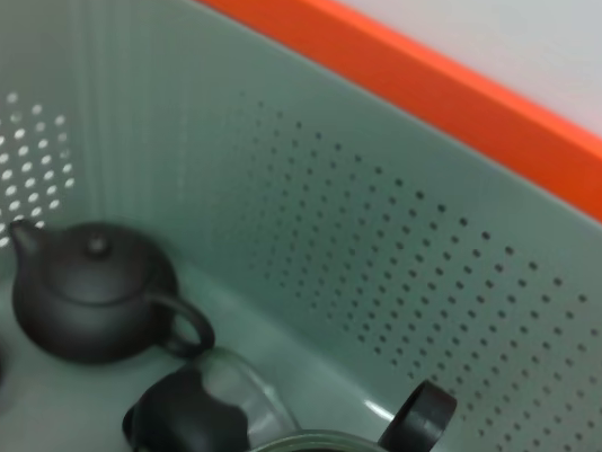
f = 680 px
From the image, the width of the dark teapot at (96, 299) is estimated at 7.9 cm.
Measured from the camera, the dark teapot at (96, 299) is 32.8 cm away.
